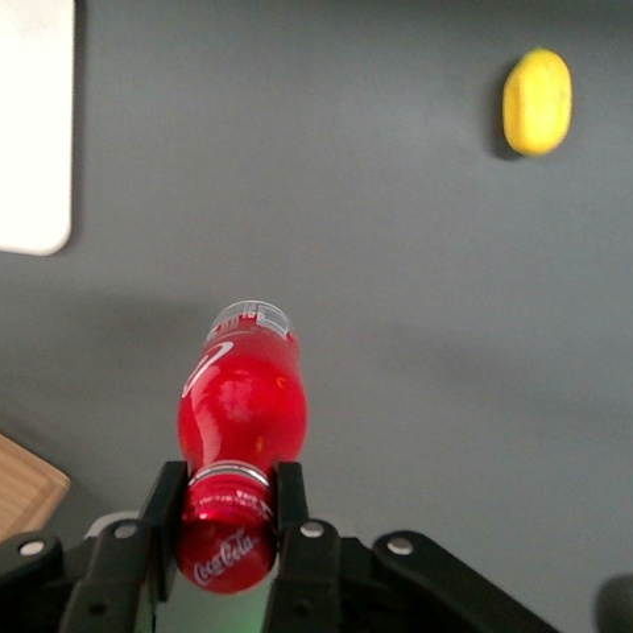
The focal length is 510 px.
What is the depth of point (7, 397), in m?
0.566
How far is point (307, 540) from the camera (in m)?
0.105
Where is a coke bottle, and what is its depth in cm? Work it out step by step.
Position in the image: (239, 410)
Endpoints: (181, 446), (301, 447)
Size in pixels = sqrt((301 - 181)^2 + (447 - 446)^2) = 120 px
True size: about 4.1 cm
Distance = focal length * true size / size in pixels = 510 * 4.1 / 120 = 17.4 cm
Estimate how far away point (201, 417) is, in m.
0.169
